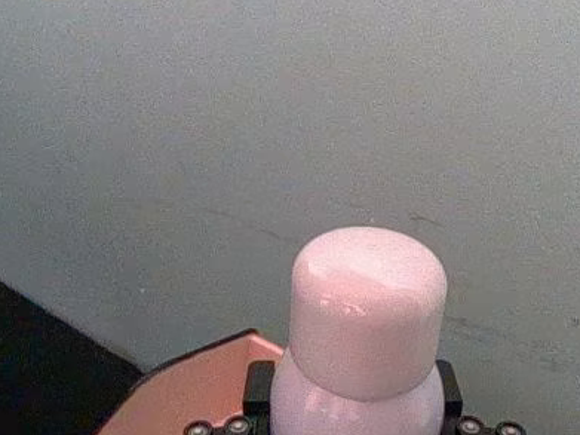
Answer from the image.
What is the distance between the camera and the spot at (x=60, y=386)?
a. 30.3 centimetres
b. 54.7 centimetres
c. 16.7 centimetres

b

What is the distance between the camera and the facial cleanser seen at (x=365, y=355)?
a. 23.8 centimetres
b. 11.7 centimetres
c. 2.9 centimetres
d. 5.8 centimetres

b

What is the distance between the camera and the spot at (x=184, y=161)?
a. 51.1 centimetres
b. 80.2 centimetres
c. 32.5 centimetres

a

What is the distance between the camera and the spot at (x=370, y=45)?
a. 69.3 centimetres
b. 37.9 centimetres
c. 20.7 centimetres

b

